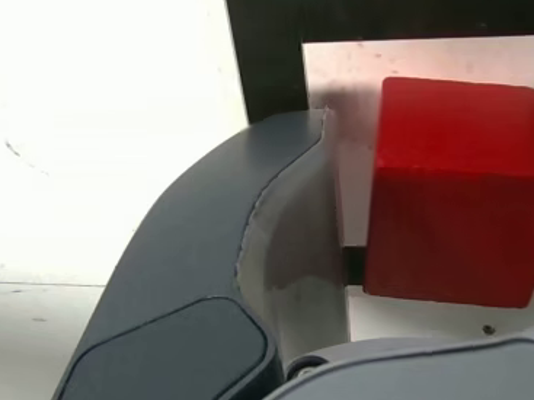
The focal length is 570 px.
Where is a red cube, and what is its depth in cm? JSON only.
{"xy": [470, 182], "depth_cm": 11.8}
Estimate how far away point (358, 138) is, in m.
0.159
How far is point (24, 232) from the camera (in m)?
0.196
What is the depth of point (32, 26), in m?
0.149
